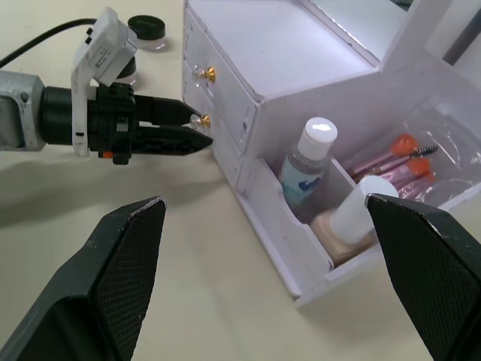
> I'd like to know the width of the white cap located at (319,134).
2.1 centimeters.
> Tell me the distance from the viewpoint to the small black round cap located at (149,28).
a) 42.0 centimeters b) 20.8 centimeters c) 85.0 centimeters
a
